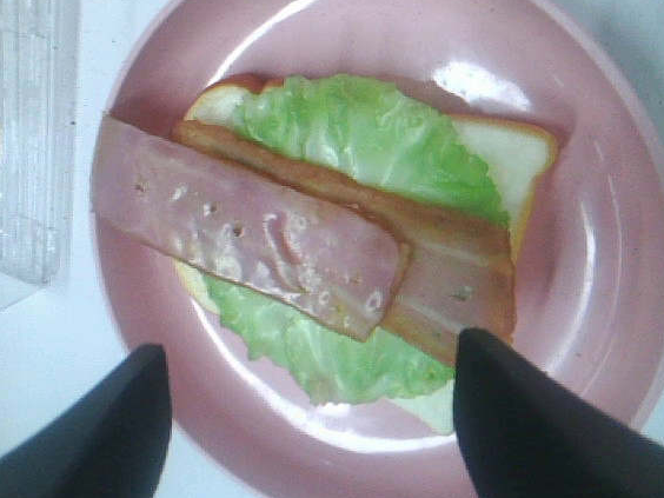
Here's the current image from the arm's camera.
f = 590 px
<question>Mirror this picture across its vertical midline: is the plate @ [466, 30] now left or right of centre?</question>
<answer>Left.</answer>
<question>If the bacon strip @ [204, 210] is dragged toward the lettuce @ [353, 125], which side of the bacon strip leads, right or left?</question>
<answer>Right.</answer>
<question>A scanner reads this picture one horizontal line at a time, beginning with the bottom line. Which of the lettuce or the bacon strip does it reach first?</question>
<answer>The bacon strip.</answer>
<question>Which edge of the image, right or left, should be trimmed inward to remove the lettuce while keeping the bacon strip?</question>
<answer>Right.</answer>
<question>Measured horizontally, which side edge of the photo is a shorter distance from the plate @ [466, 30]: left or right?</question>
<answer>Right.</answer>
